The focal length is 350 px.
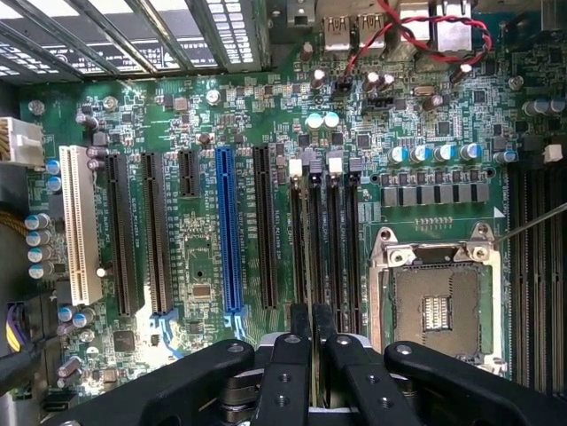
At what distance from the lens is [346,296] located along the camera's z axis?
20.1 cm

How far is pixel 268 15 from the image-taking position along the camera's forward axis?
0.174m

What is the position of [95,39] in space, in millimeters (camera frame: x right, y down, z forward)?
(-108, -102, 198)

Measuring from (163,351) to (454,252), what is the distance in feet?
0.591

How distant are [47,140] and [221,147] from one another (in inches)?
4.03

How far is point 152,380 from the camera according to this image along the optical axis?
0.085 m

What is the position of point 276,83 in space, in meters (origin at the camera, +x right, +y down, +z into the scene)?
(-0.003, -0.076, 0.197)

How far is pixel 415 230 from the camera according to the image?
201mm

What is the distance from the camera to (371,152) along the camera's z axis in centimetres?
19.9

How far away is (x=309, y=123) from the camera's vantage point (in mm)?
191

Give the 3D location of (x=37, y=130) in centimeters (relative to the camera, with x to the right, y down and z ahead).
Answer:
(-13.9, -4.9, 19.5)

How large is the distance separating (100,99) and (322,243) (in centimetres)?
15.1

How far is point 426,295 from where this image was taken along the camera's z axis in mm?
202

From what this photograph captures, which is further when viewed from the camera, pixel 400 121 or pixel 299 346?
pixel 400 121

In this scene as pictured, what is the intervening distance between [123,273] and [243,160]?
9.2 cm

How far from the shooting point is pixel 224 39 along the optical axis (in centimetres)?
15.5

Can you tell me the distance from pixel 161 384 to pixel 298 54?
179 mm

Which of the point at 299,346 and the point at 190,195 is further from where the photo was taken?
the point at 190,195

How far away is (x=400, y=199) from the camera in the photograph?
0.651 ft

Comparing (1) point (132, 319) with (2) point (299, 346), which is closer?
(2) point (299, 346)

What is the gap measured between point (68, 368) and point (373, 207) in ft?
0.648
